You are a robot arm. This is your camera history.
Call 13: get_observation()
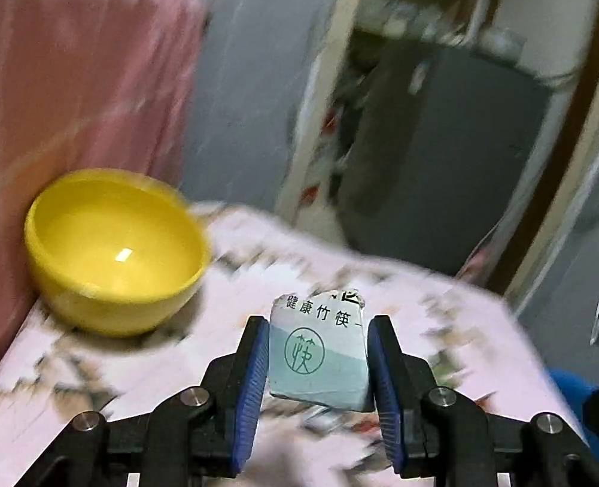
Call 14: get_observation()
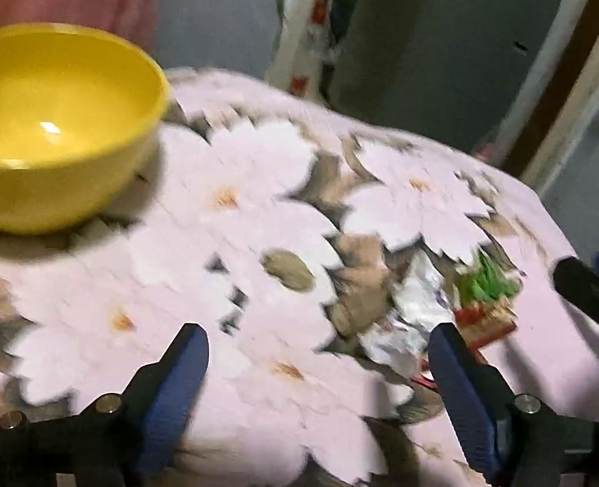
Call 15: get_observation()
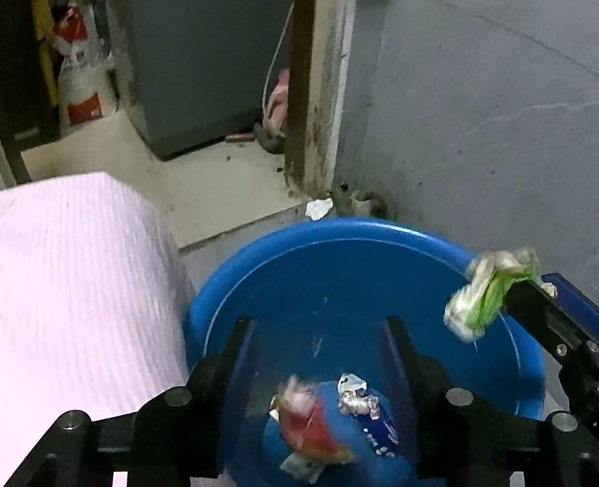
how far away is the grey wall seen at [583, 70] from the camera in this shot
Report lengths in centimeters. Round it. ~37 centimeters
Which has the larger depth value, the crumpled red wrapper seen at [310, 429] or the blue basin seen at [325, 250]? the crumpled red wrapper
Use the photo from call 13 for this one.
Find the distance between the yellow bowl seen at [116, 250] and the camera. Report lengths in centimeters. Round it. ~29 centimeters
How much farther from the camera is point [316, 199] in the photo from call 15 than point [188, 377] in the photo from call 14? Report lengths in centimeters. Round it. 86 centimeters
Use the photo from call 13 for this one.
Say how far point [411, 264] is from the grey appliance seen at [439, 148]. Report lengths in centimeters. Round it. ~45 centimeters
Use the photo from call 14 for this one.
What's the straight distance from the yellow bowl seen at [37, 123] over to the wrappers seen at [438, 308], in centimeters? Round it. ~26 centimeters
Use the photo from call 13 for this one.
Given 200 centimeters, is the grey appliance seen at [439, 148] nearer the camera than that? yep
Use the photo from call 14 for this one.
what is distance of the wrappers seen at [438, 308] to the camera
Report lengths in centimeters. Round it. ~16 centimeters
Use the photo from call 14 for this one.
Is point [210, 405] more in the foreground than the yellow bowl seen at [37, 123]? yep
